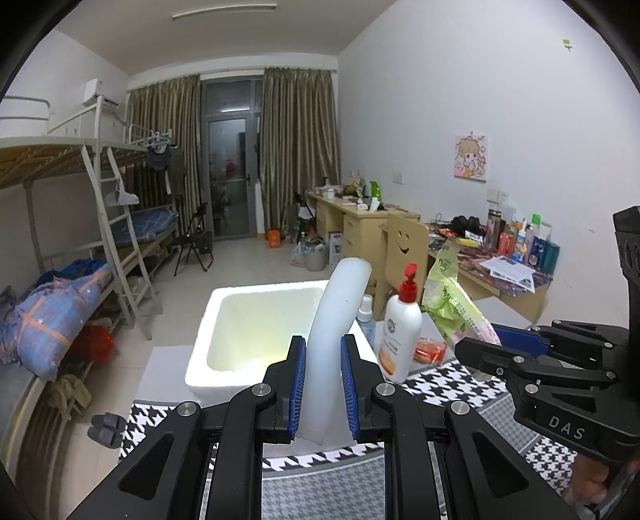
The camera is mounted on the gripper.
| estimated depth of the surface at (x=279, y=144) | 3.2m |
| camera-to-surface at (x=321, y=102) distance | 3.0m |
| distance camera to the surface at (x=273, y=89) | 2.8m |
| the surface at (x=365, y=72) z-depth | 2.2m |
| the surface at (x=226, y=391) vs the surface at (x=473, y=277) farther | the surface at (x=473, y=277) |
